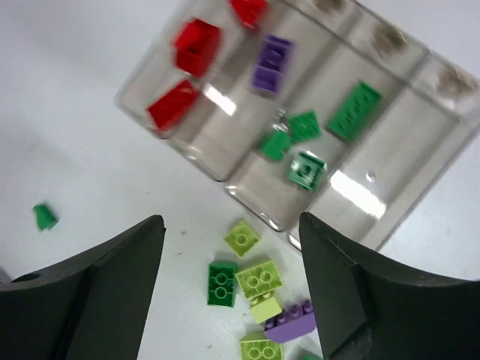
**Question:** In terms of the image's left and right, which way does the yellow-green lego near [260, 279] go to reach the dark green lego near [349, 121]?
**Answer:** Right

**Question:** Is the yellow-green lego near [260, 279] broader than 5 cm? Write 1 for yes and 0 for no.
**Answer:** 0

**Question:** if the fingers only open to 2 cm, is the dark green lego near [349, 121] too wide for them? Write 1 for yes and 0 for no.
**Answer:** 1

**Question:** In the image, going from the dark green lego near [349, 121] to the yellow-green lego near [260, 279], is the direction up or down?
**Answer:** Down

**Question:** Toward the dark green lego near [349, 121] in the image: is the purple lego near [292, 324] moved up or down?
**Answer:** Up

